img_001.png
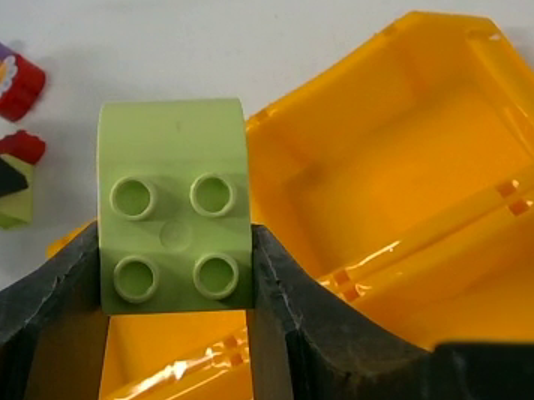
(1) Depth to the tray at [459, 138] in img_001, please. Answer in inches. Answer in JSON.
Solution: {"answer_in": 14.9}
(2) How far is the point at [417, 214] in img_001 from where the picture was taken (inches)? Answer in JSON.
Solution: {"answer_in": 14.8}
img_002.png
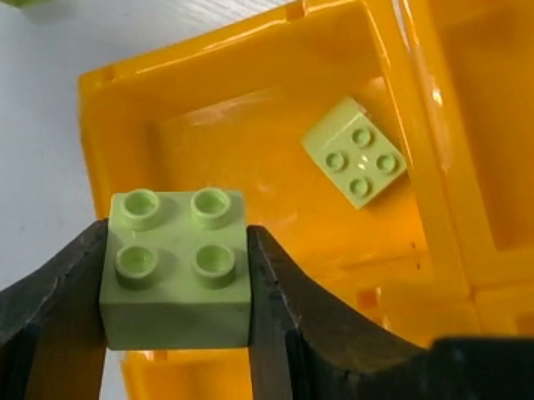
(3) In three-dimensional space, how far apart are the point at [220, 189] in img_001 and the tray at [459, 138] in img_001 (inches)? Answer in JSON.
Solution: {"answer_in": 11.3}
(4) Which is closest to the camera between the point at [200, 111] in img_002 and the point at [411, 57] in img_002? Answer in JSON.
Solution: {"answer": "point at [411, 57] in img_002"}
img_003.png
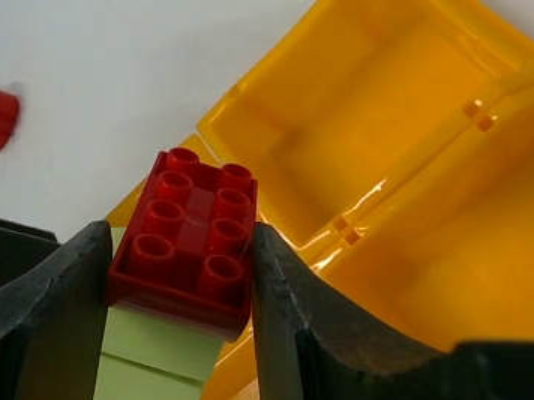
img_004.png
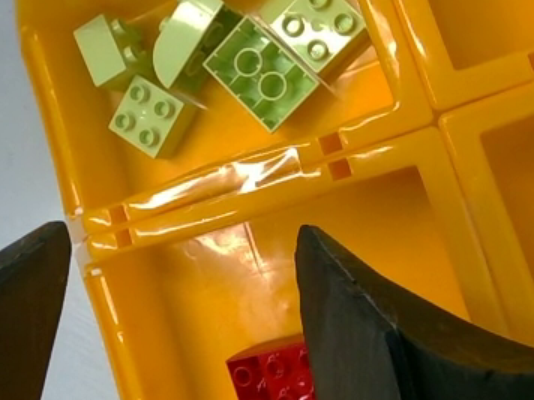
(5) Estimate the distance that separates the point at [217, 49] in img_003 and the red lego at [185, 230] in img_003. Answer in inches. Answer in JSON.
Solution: {"answer_in": 14.0}
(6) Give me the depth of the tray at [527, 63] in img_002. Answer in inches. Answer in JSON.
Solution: {"answer_in": 10.5}
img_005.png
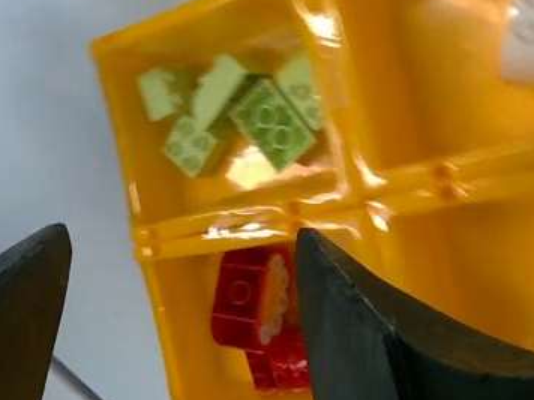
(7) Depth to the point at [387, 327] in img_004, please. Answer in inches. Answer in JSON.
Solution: {"answer_in": 3.4}
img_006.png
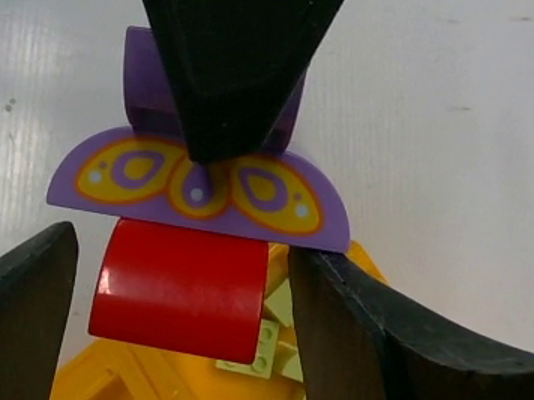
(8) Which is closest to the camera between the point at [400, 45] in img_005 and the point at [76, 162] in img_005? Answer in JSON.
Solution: {"answer": "point at [400, 45] in img_005"}
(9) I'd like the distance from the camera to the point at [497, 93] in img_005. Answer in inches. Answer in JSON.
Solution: {"answer_in": 12.1}
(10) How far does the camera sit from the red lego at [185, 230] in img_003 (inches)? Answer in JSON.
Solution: {"answer_in": 5.7}
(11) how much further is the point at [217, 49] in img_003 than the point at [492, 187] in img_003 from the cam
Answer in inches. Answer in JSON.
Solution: {"answer_in": 4.3}
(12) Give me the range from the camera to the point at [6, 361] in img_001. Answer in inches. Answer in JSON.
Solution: {"answer_in": 2.7}
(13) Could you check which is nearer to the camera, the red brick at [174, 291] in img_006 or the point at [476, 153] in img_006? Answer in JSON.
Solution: {"answer": "red brick at [174, 291] in img_006"}
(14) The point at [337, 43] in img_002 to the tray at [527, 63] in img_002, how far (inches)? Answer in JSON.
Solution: {"answer_in": 3.4}
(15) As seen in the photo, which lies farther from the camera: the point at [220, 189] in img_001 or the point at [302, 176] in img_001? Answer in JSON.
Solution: {"answer": "point at [302, 176] in img_001"}
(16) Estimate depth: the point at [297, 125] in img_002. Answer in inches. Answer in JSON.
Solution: {"answer_in": 11.8}
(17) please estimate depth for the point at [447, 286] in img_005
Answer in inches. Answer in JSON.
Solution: {"answer_in": 12.6}
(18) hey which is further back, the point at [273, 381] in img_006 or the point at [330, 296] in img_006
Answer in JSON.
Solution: {"answer": "point at [273, 381] in img_006"}
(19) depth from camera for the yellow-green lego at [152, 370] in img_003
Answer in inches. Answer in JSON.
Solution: {"answer_in": 6.0}
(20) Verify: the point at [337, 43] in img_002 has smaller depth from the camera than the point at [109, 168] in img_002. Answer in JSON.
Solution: {"answer": true}
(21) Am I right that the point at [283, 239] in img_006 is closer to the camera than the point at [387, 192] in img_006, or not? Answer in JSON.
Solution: {"answer": true}
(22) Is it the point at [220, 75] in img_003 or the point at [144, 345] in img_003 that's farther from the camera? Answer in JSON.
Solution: {"answer": "point at [220, 75] in img_003"}
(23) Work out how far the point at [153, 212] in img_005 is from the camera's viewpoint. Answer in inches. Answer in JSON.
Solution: {"answer_in": 15.1}
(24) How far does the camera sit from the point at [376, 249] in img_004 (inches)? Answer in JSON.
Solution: {"answer_in": 11.0}
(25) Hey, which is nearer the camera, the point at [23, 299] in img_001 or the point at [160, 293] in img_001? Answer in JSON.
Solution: {"answer": "point at [23, 299] in img_001"}
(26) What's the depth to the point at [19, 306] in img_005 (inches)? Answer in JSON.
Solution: {"answer_in": 4.2}
